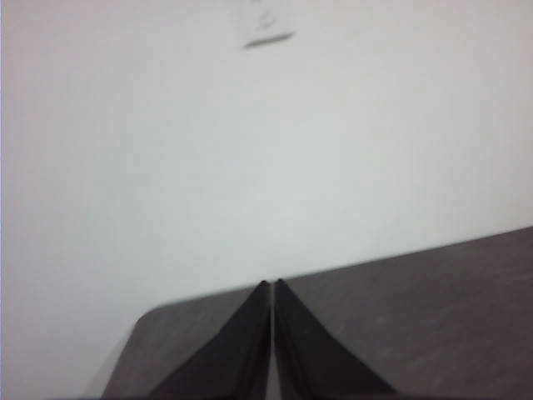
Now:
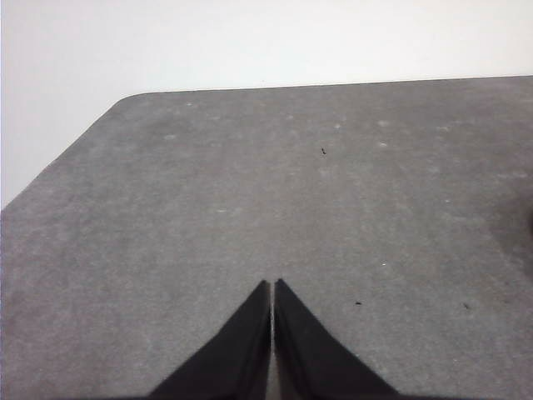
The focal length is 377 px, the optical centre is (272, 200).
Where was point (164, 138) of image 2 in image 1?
hidden
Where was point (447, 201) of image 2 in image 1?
out of view
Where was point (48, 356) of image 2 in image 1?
out of view
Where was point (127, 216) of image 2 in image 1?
out of view
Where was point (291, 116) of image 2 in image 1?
hidden
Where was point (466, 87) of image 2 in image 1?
[436, 262]
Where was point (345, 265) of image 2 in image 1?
out of view
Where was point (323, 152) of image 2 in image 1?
hidden
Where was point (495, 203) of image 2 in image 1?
out of view
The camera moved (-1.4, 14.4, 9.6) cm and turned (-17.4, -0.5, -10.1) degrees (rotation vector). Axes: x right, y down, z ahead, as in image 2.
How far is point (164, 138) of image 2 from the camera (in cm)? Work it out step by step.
In image 1: hidden, so can't triangulate
Estimated depth ≈ 51.8 cm
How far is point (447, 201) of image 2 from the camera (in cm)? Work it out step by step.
In image 1: out of view, so can't triangulate
Estimated depth ≈ 36.6 cm
